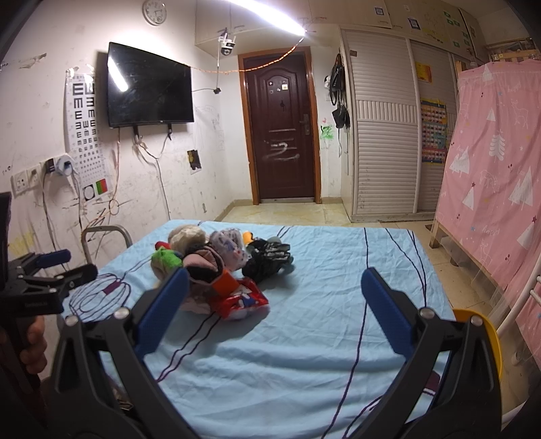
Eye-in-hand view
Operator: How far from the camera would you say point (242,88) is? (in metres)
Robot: Maybe 2.243 m.
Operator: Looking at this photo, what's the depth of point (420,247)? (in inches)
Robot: The depth is 11.7 in.
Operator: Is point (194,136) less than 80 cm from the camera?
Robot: no
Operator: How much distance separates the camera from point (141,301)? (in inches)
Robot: Approximately 2.7 in.
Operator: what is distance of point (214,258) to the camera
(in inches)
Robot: Looks like 8.6 in.
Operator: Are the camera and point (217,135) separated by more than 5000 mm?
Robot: no
